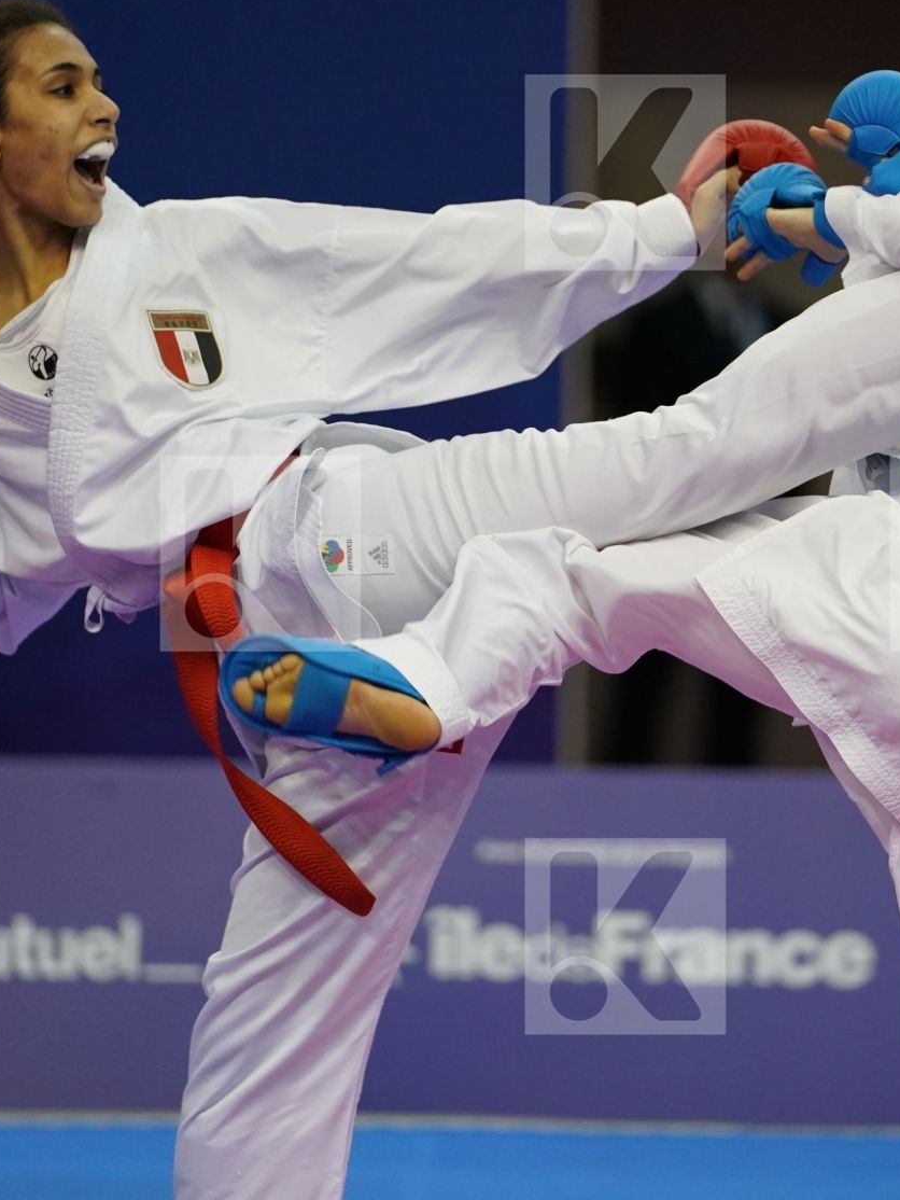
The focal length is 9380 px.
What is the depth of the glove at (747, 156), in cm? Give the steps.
Endpoints: (673, 192), (809, 150)
Physical span ≈ 14.5 cm
Span in the image = √((809 − 673)² + (192 − 150)²) = 142 px
Depth = focal length × physical span / span in the image = 9380 × 14.5 / 142 = 957.8 cm
